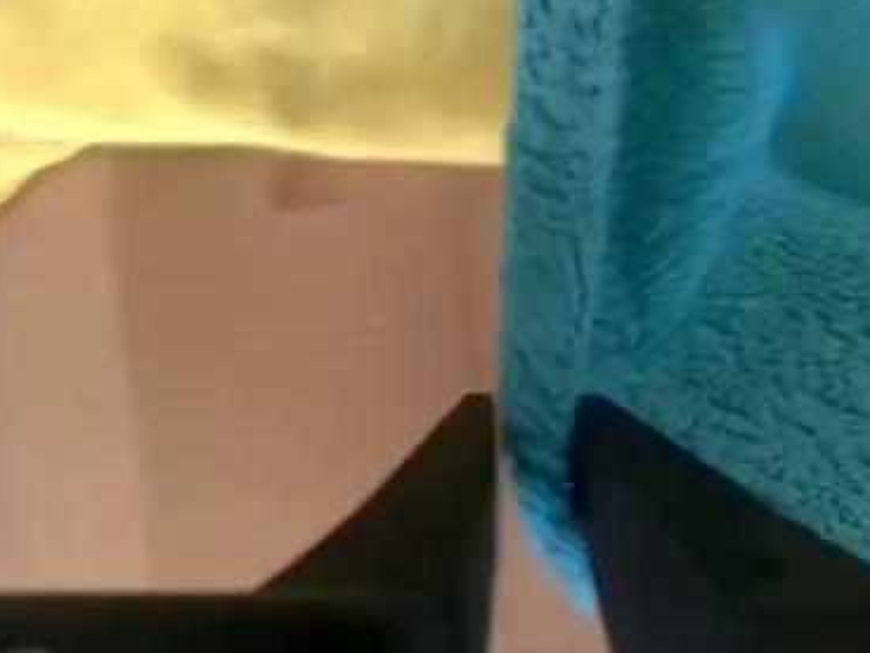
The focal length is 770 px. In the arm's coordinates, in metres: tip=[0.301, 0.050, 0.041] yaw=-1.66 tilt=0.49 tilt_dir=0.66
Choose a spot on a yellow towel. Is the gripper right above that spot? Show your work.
Yellow towel: pixel (218, 20)
Spot straight below the gripper: (549, 433)
Error right in the image ≈ -0.081 m
Error up in the image ≈ 0.078 m
Image right, in the arm's axes = (cos(yaw), sin(yaw)) = (cos(-1.66), sin(-1.66)) = (-0.089, -0.996)
Image up, in the arm's axes = (-sin(yaw), cos(yaw)) = (0.996, -0.089)
Move = error right × image right + error up × image up = -0.081 × (-0.089, -0.996) + 0.078 × (0.996, -0.089) = (0.085, 0.074) m
Goal = tip + move = (0.301, 0.050) + (0.085, 0.074) = (0.386, 0.124) m
Length of the move = √(0.085² + 0.074²) = 0.113 m
Lined up (within 0.02 m)? 0.113 ≥ 0.02, so no
